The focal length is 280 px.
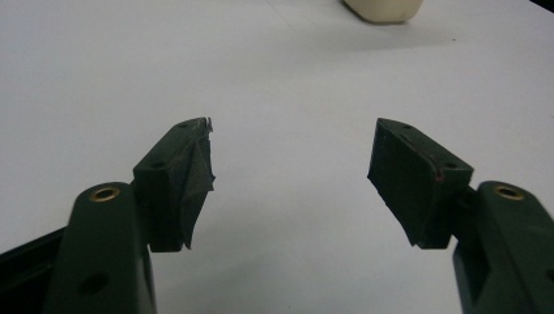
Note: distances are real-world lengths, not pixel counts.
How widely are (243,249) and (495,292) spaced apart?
10.0 cm

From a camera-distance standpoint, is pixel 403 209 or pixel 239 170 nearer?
pixel 403 209

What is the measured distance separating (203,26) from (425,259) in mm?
253

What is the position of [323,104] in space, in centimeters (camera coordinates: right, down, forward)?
(3.5, -4.1, 21.8)

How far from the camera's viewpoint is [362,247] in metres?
0.15

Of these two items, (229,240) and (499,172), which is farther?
(499,172)

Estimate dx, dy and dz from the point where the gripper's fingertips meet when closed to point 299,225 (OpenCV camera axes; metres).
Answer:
(0.007, 0.040, 0.041)

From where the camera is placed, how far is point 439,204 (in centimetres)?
7.9

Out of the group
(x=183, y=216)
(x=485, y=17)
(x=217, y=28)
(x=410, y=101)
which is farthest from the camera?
(x=485, y=17)

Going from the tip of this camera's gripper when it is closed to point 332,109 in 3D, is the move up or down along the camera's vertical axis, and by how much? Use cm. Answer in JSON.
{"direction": "up", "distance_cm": 3.2}

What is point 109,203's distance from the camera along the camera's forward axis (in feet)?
0.23

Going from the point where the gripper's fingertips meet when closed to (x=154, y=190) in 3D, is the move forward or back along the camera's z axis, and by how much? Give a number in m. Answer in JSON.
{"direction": "back", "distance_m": 0.031}

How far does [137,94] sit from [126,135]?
0.123ft

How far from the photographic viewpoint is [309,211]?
0.15 m

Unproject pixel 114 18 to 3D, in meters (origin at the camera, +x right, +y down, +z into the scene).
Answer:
(-0.140, -0.119, 0.242)

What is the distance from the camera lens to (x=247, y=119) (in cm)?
19.2

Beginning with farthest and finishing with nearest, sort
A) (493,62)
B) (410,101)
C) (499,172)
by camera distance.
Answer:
(493,62) → (410,101) → (499,172)

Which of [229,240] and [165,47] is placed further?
[165,47]

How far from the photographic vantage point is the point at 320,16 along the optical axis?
1.055 ft

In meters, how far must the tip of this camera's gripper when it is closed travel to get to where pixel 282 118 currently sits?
0.09

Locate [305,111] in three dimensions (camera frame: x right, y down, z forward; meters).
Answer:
(0.020, -0.033, 0.208)

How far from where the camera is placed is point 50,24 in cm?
22.0

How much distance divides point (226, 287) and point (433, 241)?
85 millimetres

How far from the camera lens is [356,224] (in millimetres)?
155

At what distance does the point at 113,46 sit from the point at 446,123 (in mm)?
272

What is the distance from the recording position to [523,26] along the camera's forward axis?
428mm

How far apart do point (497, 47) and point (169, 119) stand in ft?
1.34
